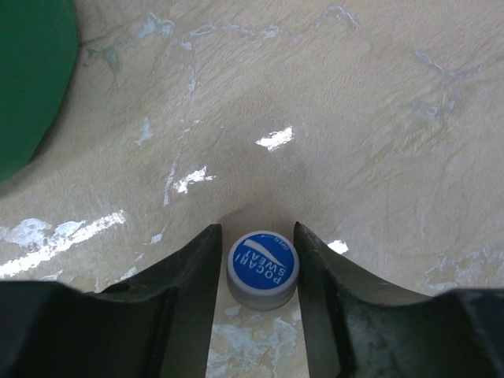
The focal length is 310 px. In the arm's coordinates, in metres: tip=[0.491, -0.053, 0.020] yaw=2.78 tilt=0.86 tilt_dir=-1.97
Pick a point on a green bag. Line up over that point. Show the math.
Green bag: at (39, 41)
Where the gripper would land: (255, 231)
Error right in the picture ≈ -0.078 m
Error up in the picture ≈ 0.072 m
Picture right, in the arm's axes = (cos(yaw), sin(yaw)) = (cos(2.78), sin(2.78)) = (-0.935, 0.354)
Picture up, in the arm's axes = (-sin(yaw), cos(yaw)) = (-0.354, -0.935)
Move = error right × picture right + error up × picture up = -0.078 × (-0.935, 0.354) + 0.072 × (-0.354, -0.935) = (0.047, -0.095) m
Goal = tip + move = (0.491, -0.053) + (0.047, -0.095) = (0.538, -0.148) m
Distance to move = √(0.047² + (-0.095)²) = 0.106 m
Already lined up (within 0.02 m)? 0.106 ≥ 0.02, so no
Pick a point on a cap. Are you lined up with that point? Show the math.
Cap: at (263, 261)
Where the gripper would land: (255, 231)
Error right in the picture ≈ 0.002 m
Error up in the picture ≈ -0.009 m
Picture right, in the arm's axes = (cos(yaw), sin(yaw)) = (cos(2.78), sin(2.78)) = (-0.935, 0.354)
Picture up, in the arm's axes = (-sin(yaw), cos(yaw)) = (-0.354, -0.935)
Move = error right × picture right + error up × picture up = 0.002 × (-0.935, 0.354) + (-0.009) × (-0.354, -0.935) = (0.001, 0.009) m
Goal = tip + move = (0.491, -0.053) + (0.001, 0.009) = (0.492, -0.044) m
Distance to move = √(0.001² + 0.009²) = 0.009 m
Lined up (within 0.02 m)? 0.009 < 0.02, so yes
